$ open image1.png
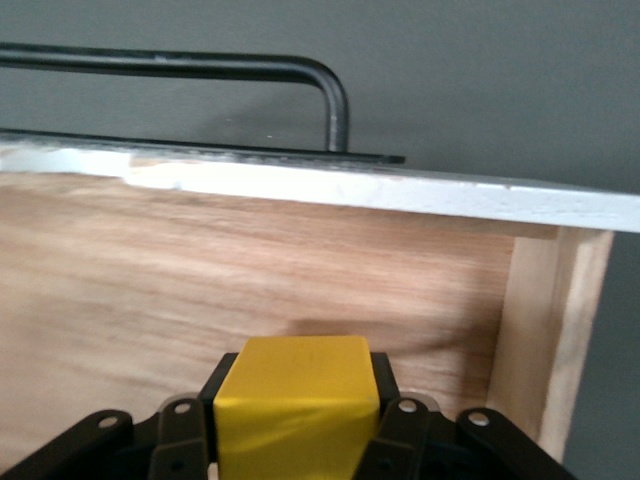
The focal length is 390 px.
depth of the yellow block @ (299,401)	108 mm.
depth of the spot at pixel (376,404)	109 mm.
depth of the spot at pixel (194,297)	178 mm.
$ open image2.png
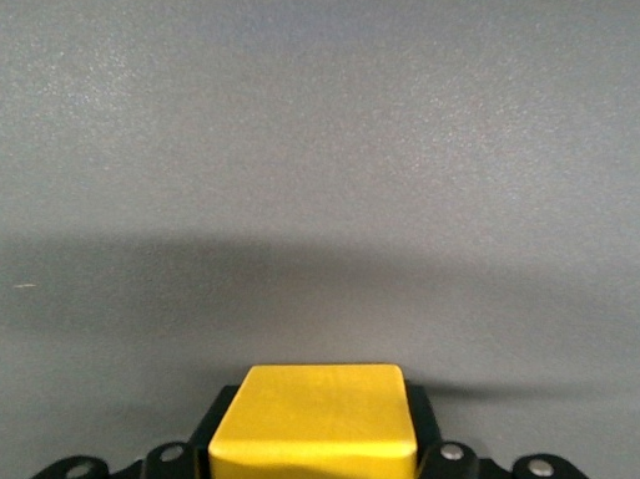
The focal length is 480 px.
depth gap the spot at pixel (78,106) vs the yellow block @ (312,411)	23 mm.
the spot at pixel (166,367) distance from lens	154 mm.
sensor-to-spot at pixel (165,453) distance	117 mm.
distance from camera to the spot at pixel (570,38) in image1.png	230 mm.
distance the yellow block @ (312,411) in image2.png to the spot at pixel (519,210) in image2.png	85 mm.
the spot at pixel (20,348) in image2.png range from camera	155 mm.
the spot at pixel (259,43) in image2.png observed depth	144 mm.
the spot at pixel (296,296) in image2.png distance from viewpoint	150 mm.
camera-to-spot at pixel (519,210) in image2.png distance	145 mm.
